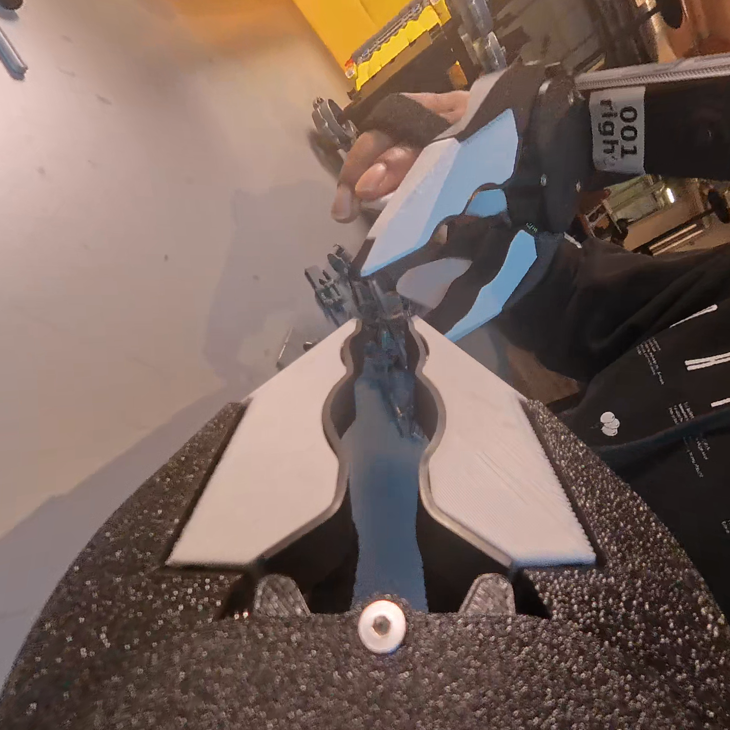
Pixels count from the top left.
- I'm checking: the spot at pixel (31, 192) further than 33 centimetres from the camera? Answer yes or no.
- no
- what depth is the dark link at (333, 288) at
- 23.8 centimetres
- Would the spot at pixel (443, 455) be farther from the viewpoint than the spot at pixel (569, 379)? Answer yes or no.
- no
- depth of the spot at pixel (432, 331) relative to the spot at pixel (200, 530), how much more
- 5.3 centimetres
